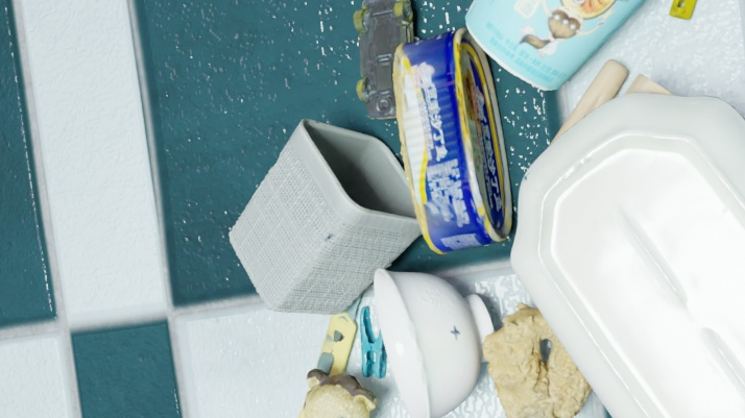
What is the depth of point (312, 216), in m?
0.647
